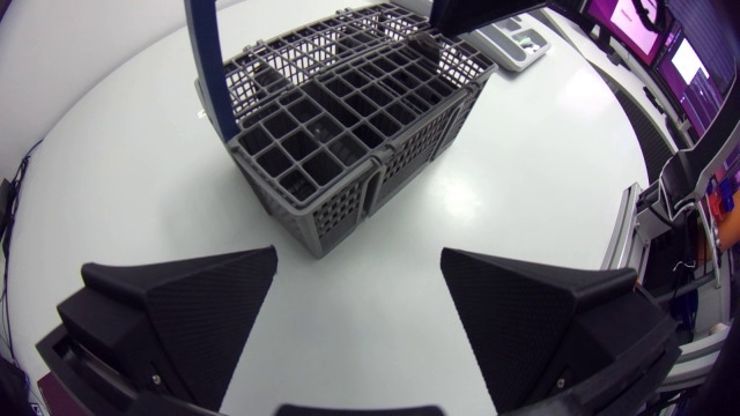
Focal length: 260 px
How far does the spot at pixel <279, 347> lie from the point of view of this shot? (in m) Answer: 0.187 m
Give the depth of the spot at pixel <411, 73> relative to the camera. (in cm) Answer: 18.6 cm
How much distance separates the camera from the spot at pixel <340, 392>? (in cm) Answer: 17.2 cm
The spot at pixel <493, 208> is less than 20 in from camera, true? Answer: yep
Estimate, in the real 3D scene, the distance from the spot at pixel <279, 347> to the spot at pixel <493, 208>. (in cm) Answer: 25.6 cm
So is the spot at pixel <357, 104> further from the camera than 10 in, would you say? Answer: nope
